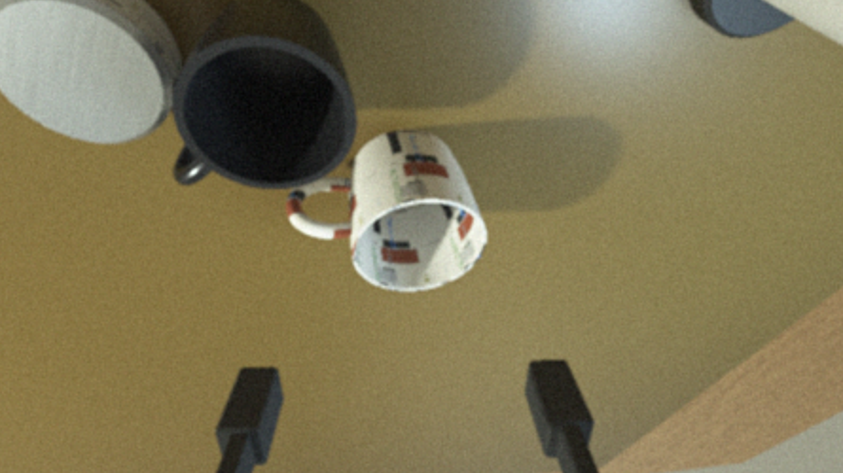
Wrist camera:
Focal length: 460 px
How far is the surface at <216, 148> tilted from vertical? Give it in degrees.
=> 4 deg
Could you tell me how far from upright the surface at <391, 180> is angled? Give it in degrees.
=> 1 deg
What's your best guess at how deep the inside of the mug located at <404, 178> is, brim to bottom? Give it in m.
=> 0.08 m
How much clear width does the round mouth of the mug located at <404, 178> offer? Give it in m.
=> 0.08 m
